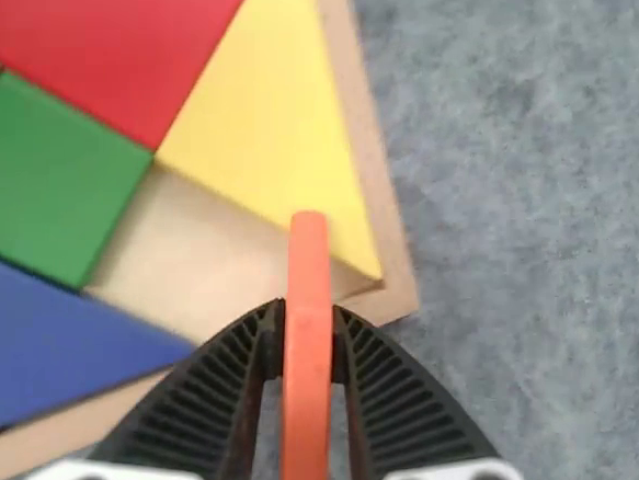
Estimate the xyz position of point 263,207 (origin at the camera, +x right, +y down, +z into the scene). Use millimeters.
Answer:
(-14, -8, 129)

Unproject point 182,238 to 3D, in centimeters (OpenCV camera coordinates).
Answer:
(-3.6, 0.0, 13.1)

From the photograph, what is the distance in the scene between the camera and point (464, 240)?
0.515 ft

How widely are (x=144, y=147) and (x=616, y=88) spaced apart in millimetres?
160

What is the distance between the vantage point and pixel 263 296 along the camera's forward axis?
137 mm

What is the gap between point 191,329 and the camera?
0.436ft

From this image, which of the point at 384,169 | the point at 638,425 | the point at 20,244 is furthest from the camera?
the point at 638,425

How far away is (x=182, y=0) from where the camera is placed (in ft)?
0.39

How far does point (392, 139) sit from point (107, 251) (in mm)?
85

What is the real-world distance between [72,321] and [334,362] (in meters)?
0.06

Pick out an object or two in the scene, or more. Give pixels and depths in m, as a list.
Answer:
- yellow triangle (277,121): 0.128 m
- tray (363,153): 0.136 m

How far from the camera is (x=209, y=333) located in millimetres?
134

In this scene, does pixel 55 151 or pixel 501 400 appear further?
pixel 501 400

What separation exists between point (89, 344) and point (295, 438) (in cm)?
5.6

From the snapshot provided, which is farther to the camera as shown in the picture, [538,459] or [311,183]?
[538,459]

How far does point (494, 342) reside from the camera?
0.16 meters

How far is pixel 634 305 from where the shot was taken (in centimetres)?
18.0

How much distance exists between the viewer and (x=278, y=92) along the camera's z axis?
0.418ft
